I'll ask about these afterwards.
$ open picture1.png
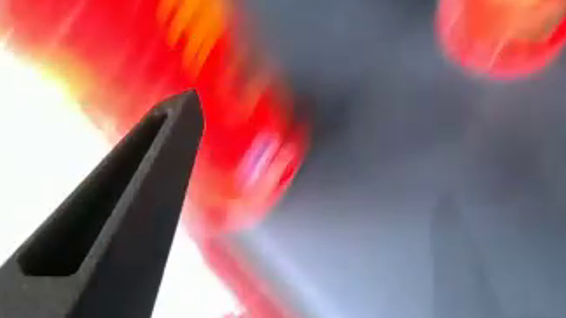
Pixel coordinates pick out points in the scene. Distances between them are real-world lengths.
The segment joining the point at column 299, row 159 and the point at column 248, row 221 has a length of 4 centimeters.
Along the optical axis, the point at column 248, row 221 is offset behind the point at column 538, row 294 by 4 centimeters.
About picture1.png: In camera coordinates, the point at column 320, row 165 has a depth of 27 centimeters.
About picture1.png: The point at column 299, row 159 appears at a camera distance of 27 centimeters.
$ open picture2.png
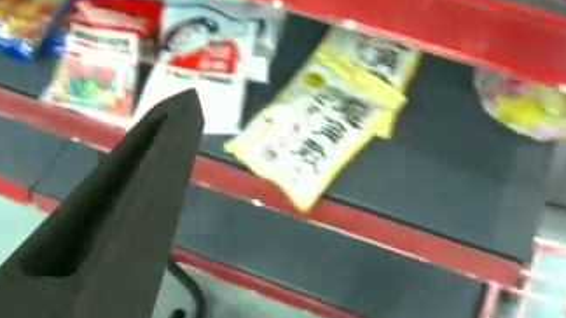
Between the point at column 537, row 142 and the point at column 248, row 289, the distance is 62 centimeters.
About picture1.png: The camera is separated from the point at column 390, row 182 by 26 centimeters.
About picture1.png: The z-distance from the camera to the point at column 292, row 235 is 26 centimeters.
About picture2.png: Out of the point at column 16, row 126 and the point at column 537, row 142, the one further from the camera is the point at column 16, row 126.
